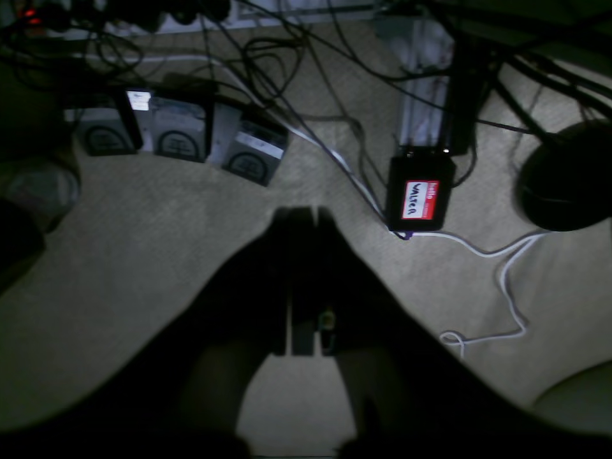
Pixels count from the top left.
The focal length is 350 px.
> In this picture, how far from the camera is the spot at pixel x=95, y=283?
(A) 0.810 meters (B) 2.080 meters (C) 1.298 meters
(A)
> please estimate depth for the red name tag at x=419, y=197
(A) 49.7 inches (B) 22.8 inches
(B)
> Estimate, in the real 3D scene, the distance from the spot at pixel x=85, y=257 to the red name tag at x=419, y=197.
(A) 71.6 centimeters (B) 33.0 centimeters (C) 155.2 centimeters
(A)
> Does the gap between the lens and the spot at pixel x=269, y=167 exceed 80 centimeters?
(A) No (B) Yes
(A)
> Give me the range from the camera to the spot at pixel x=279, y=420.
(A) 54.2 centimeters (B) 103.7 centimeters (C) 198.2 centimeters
(B)
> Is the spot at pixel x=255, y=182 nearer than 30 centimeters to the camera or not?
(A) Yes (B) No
(B)
